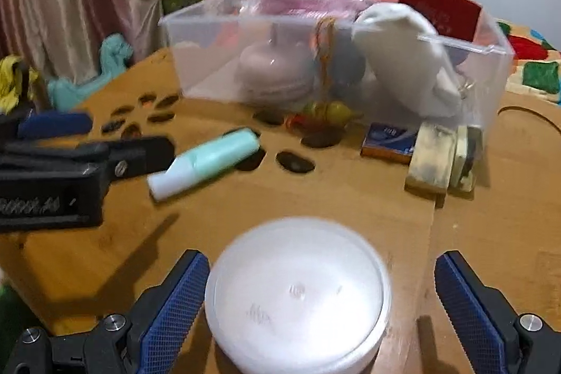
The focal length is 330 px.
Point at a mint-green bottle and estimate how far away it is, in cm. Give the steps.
Location: (204, 163)
Opposite edges: (195, 146), (211, 179)
Span in pixels = sqrt((211 - 195)^2 + (179 - 146)^2) = 37 px
Physical span: about 2.2 cm
Distance = focal length * physical span / span in pixels = 330 * 2.2 / 37 = 19.6 cm
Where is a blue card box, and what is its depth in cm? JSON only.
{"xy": [389, 139], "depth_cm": 20.1}
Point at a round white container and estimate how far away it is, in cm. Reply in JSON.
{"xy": [297, 303], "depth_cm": 9.7}
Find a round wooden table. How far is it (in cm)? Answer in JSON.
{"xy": [537, 221], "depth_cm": 16.1}
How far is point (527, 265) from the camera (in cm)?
13.9
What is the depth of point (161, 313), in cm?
7.4
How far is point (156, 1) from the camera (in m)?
1.58
